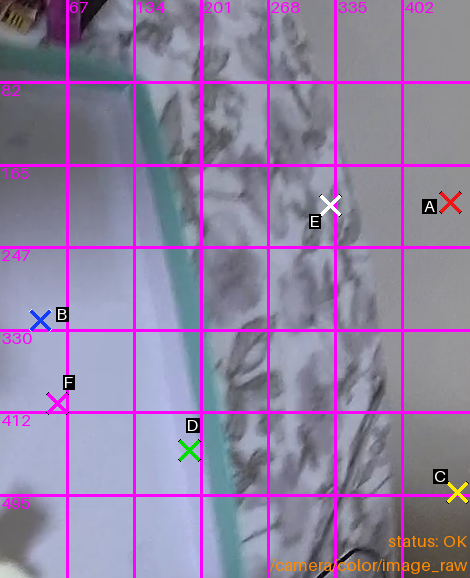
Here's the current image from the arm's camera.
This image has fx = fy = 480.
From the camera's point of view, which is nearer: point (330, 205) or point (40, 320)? point (40, 320)
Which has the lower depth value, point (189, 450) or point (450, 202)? point (189, 450)
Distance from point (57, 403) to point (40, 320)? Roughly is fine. 0.04 m
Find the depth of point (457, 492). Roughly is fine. 0.43 m
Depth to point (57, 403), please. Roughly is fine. 0.19 m
